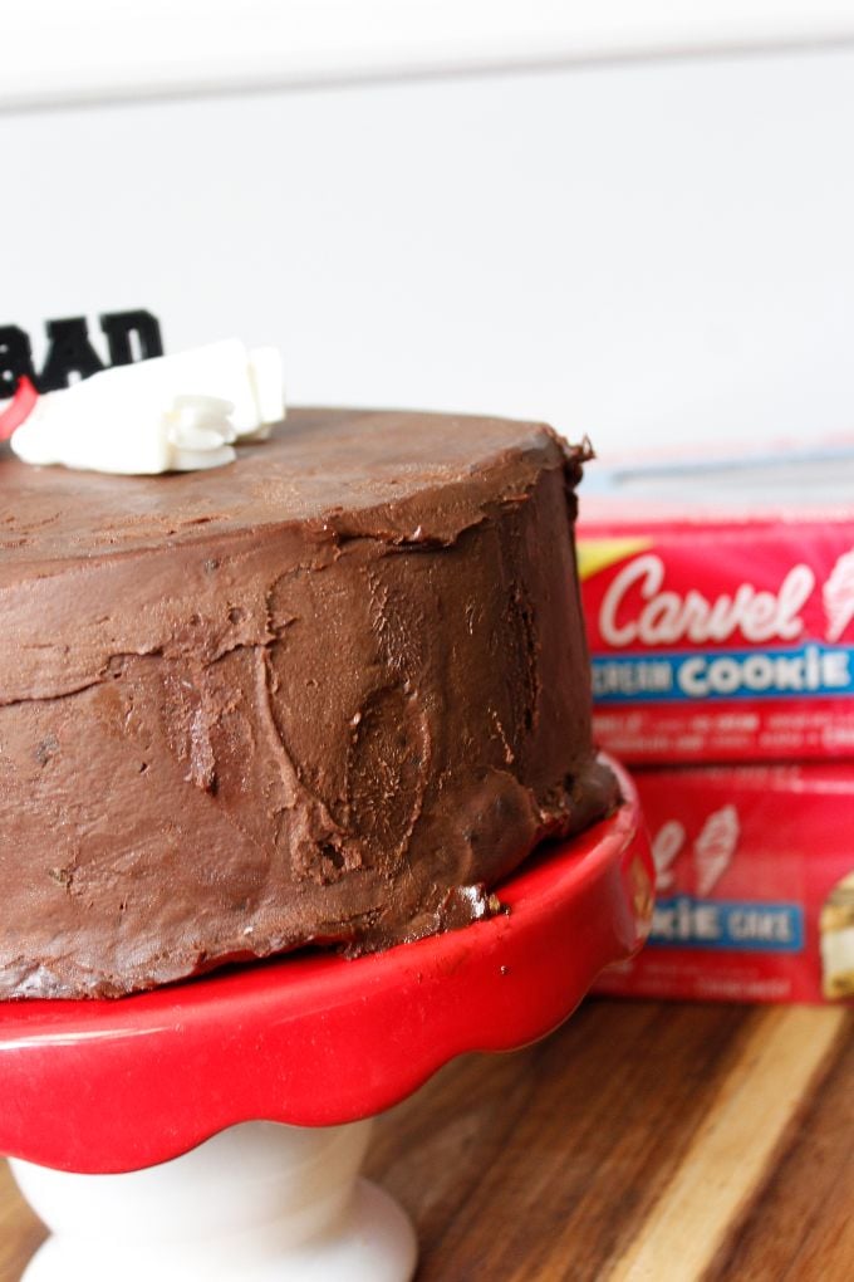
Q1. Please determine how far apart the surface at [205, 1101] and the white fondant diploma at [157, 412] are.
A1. 146 mm.

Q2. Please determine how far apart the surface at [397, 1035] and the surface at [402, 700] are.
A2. 64 mm.

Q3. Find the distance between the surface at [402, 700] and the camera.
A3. 471 mm.

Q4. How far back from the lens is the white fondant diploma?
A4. 508 mm.

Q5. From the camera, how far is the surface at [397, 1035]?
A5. 463 mm.

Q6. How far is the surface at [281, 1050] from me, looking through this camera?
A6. 457 mm.

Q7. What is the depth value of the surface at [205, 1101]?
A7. 456 mm.

